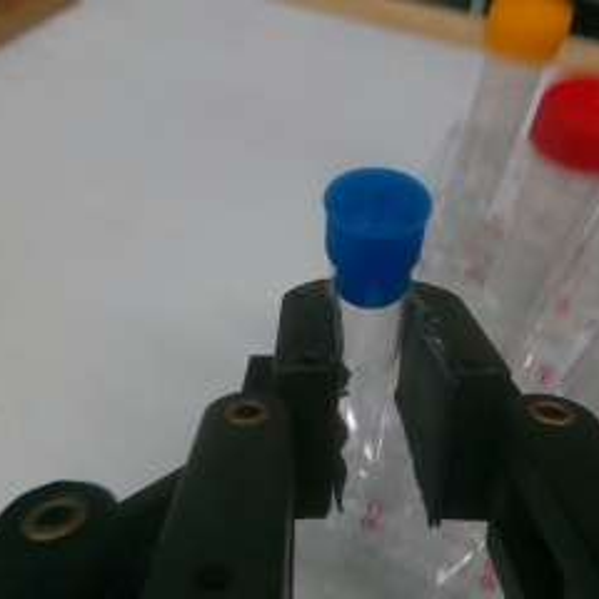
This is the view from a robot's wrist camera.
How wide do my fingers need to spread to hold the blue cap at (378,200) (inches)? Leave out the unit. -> 0.5
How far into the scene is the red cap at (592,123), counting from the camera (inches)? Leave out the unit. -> 3.8
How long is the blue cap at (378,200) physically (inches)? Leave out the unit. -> 0.8
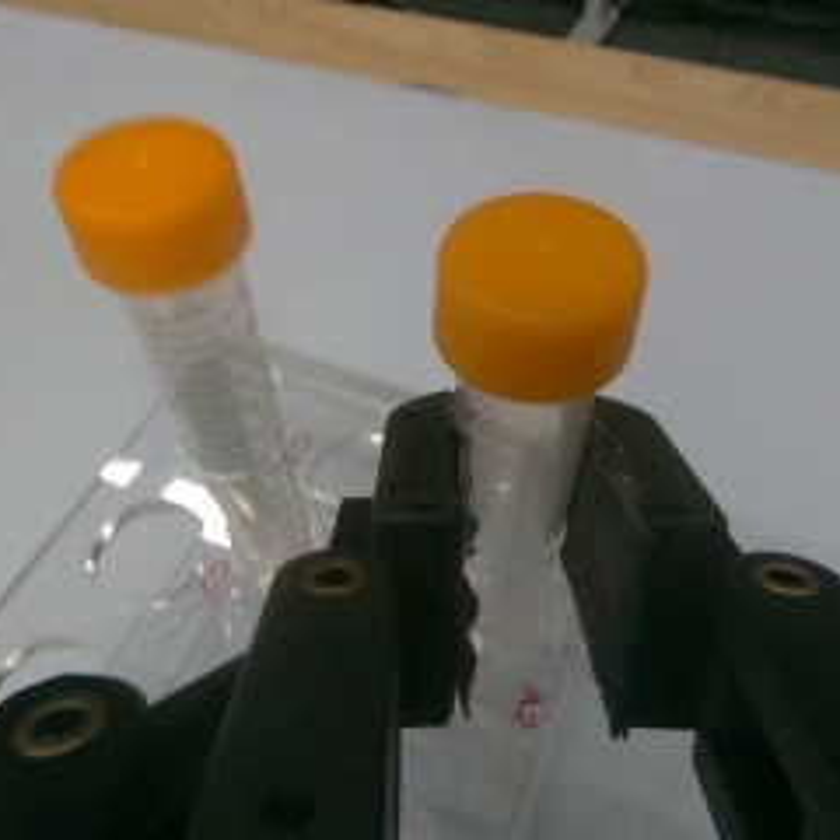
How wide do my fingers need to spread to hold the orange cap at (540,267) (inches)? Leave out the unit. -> 0.6
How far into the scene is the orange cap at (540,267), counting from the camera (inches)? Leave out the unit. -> 2.4
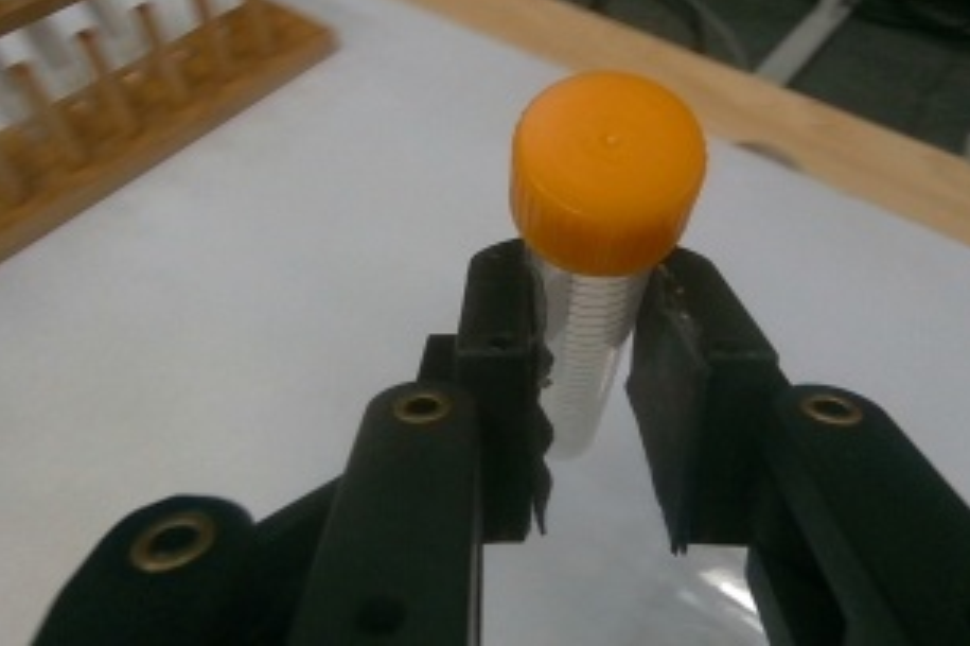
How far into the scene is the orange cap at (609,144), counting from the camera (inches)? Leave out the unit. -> 2.4
